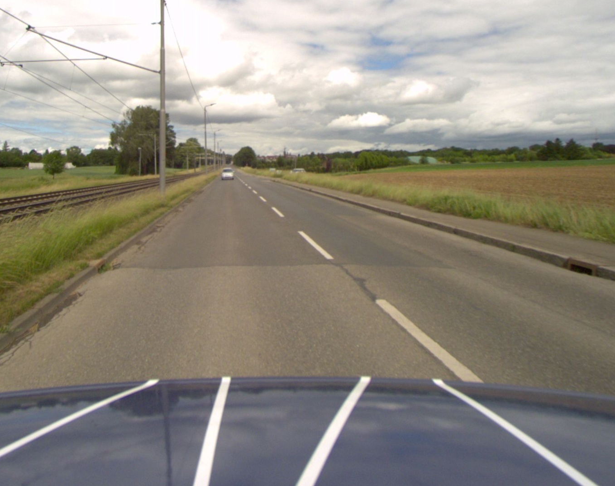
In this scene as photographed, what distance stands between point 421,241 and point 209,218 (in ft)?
21.9

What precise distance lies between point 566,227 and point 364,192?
42.2 ft

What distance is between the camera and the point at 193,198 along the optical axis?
2228 cm

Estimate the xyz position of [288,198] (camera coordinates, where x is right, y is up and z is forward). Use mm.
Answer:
(-1092, 2285, 21319)

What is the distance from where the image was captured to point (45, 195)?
916 inches

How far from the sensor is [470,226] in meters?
12.0

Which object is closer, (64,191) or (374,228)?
(374,228)

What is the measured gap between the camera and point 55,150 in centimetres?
5052

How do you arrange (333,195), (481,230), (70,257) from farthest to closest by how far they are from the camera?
(333,195) → (481,230) → (70,257)

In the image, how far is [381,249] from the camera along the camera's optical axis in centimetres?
888

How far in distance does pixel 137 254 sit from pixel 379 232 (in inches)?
247

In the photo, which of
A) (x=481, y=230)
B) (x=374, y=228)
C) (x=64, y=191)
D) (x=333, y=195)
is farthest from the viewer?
(x=64, y=191)

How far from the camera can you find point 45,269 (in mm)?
5595

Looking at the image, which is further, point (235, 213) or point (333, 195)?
point (333, 195)

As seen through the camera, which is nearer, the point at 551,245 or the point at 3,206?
the point at 551,245

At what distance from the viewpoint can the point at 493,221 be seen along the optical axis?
1262 centimetres

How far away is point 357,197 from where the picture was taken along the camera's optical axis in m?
22.1

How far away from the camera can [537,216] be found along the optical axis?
11.2 meters

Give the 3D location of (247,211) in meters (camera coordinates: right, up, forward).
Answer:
(-2.35, 1.19, 15.52)

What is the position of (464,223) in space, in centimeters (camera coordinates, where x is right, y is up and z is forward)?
(420, 63, 1268)

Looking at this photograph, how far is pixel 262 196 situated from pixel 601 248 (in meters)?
15.4

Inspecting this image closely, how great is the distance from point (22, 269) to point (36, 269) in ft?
3.34

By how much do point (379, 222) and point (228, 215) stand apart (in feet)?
16.4
